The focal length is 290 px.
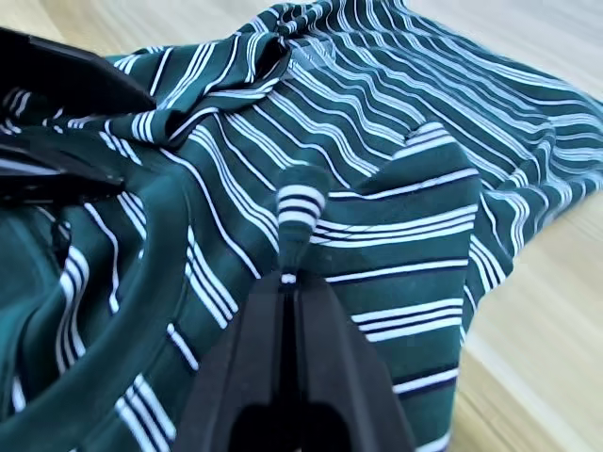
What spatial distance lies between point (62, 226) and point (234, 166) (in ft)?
0.282

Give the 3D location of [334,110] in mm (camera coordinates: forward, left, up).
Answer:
(189, -22, 87)

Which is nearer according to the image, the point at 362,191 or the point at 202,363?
the point at 202,363

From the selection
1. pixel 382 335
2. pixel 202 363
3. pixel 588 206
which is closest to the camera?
pixel 202 363

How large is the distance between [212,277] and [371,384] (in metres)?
0.084

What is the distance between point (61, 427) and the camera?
0.316 ft

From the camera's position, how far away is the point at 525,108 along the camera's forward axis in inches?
8.28

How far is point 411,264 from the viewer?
120 mm

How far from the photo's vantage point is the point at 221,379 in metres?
0.063

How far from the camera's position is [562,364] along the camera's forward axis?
121 millimetres

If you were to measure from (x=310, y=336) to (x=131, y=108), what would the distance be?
0.175 metres

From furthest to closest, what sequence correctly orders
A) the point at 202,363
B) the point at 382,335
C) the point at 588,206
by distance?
1. the point at 588,206
2. the point at 382,335
3. the point at 202,363

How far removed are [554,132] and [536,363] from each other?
0.164m

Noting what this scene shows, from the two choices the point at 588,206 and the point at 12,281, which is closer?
the point at 12,281

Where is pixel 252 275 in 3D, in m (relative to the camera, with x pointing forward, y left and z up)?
(0.124, 0.021, -0.014)

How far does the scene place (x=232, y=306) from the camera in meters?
0.118

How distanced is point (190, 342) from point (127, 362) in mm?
23

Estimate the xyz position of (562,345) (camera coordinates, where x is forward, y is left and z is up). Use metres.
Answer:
(0.125, -0.115, -0.045)

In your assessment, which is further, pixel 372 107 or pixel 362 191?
pixel 372 107

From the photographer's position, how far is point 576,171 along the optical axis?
0.174m

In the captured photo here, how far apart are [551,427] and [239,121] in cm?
21.3

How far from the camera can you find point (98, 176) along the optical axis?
5.50 inches

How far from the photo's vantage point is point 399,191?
5.37 inches
